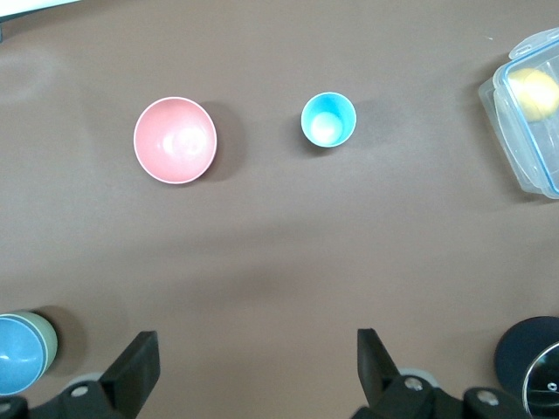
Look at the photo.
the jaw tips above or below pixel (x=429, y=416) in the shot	Above.
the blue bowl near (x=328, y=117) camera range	54.4 centimetres.
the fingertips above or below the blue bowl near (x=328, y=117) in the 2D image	Below.
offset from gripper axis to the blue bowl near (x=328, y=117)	9.0 centimetres to the right / 16.5 centimetres up.
